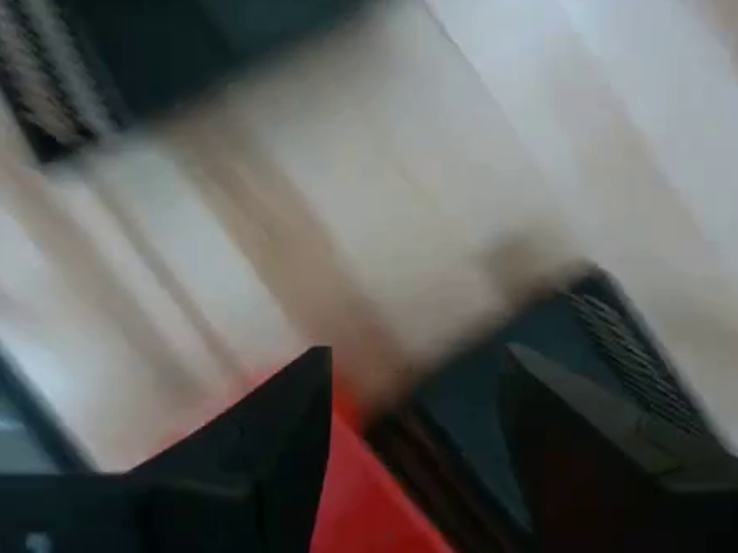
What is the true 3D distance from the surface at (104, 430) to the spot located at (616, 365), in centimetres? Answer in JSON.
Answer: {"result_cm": 27.3}
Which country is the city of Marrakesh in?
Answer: Marrakesh is in Morocco.
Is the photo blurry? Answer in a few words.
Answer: Yes, it is blurry.
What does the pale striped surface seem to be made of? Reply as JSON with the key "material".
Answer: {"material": "wood"}
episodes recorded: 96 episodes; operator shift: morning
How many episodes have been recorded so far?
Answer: So far, 96 episodes have been recorded.
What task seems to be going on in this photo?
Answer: A gripper seems to be handling or reaching for a red object above a surface with dark, patterned-edge mats or cloths on it.
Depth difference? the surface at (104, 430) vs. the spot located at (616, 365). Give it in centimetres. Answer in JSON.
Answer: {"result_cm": 4.5}
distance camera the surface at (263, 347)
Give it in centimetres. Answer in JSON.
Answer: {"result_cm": 27.6}
